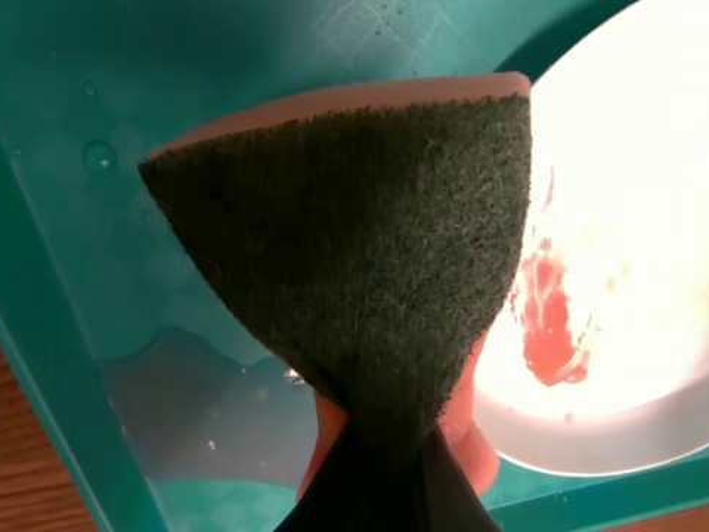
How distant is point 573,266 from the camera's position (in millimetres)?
168

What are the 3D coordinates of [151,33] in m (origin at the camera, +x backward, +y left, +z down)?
(-0.125, 0.051, -0.059)

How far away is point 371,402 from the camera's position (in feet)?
0.239

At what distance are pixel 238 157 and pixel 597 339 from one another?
0.170m

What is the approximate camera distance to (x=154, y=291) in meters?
0.156

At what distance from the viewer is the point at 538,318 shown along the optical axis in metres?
0.176

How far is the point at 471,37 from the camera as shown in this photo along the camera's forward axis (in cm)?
13.3

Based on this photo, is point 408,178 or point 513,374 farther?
point 513,374

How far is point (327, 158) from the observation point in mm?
63

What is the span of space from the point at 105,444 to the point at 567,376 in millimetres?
177

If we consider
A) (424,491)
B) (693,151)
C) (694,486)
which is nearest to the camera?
(424,491)

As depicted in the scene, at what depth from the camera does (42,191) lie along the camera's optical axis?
0.139m

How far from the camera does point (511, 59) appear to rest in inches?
5.39

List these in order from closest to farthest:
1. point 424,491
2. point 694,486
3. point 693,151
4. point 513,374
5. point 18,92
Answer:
point 424,491, point 18,92, point 693,151, point 513,374, point 694,486

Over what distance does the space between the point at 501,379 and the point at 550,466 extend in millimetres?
50

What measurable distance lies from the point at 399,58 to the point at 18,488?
0.205m

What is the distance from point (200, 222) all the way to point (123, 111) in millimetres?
81

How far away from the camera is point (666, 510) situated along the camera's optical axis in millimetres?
234

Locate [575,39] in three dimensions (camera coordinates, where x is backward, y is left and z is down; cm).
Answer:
(-13.6, -6.5, -6.7)

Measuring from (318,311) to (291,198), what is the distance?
0.054 ft

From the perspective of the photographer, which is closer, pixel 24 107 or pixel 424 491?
pixel 424 491

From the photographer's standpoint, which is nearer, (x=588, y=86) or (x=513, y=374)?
(x=588, y=86)

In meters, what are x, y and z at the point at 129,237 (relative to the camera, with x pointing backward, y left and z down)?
(-0.148, 0.067, -0.009)
